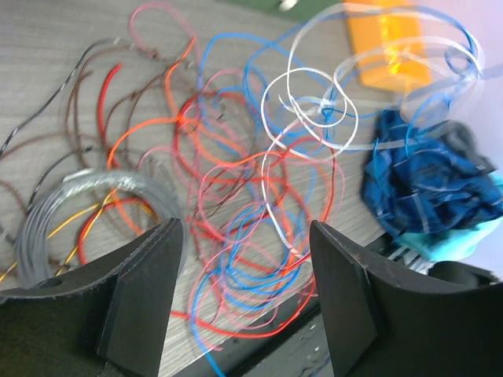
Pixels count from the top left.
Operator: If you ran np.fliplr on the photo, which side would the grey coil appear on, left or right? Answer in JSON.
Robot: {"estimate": "right"}
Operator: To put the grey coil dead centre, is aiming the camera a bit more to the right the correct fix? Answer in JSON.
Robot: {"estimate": "no"}
